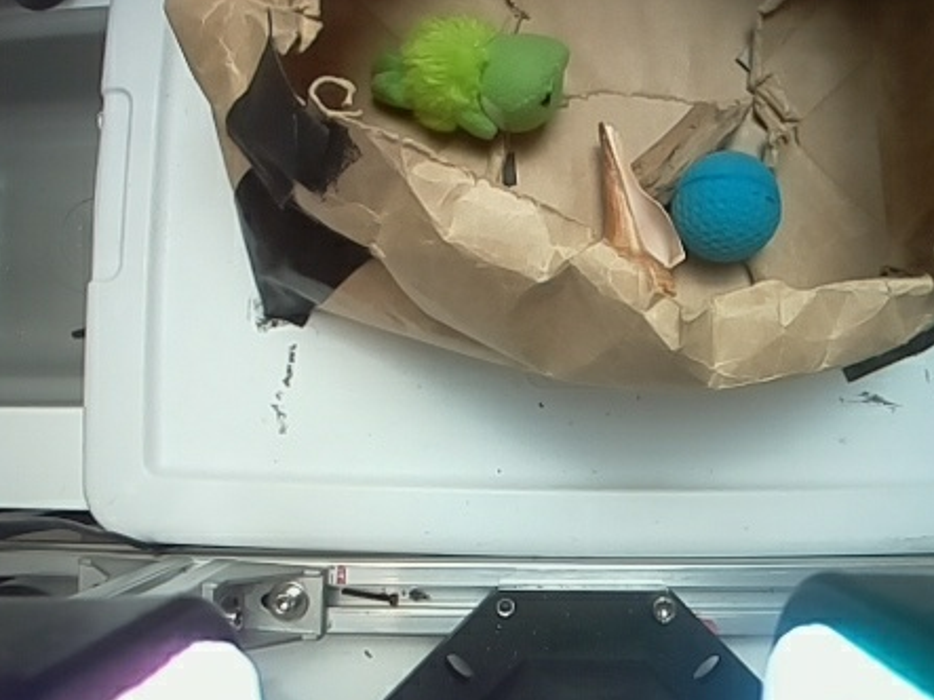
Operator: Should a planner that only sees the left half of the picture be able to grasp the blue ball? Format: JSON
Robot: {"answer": "no"}
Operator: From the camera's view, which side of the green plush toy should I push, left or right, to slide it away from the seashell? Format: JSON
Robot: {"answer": "right"}
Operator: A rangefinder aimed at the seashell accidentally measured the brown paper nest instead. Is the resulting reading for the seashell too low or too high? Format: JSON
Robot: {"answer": "too low"}
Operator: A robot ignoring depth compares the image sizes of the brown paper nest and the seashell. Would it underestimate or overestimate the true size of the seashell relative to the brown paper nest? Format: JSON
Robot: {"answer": "underestimate"}
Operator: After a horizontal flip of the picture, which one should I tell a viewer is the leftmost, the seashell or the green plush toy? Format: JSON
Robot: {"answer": "the seashell"}
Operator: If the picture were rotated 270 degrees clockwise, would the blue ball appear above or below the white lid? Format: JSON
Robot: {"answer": "above"}
